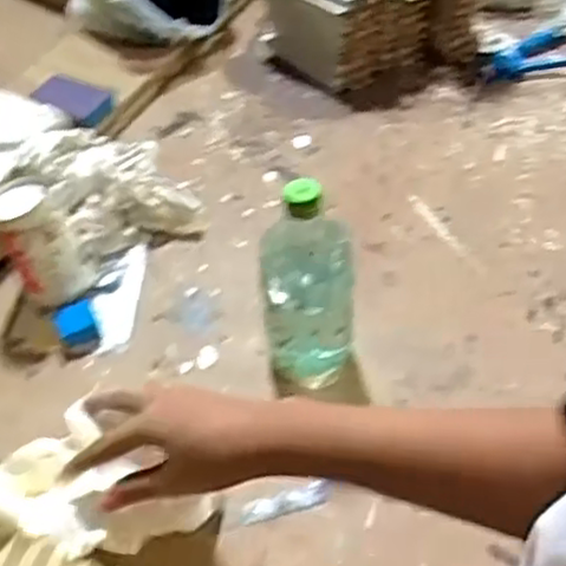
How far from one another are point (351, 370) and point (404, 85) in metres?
0.523

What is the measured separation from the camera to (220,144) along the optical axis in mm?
1030

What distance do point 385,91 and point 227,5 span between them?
0.309 m

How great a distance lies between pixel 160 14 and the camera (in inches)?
43.92

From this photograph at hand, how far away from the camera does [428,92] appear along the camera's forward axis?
1096mm

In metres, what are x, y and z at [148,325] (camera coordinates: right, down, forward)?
(-0.140, 0.044, 0.822)

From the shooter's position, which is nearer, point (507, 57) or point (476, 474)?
point (476, 474)

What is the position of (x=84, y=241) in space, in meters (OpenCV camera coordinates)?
(-0.218, -0.045, 0.858)

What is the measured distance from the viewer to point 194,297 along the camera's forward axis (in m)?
0.854

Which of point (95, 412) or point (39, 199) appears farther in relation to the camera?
point (39, 199)

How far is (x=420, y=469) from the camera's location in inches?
19.90

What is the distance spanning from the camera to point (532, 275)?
837 mm

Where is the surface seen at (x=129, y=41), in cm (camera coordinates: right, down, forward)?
(-23.5, -36.9, 117.4)

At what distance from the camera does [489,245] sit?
872 mm

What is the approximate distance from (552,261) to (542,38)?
0.443 m

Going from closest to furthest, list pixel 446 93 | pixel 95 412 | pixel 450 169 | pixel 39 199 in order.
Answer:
pixel 95 412, pixel 39 199, pixel 450 169, pixel 446 93

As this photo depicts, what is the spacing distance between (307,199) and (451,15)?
580 millimetres

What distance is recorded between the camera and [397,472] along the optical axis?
508 millimetres

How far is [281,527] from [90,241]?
372 millimetres

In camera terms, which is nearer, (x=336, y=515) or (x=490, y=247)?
(x=336, y=515)

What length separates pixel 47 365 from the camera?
2.605 feet

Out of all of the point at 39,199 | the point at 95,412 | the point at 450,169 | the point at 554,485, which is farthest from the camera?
the point at 450,169

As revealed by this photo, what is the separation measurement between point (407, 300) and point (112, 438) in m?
0.375
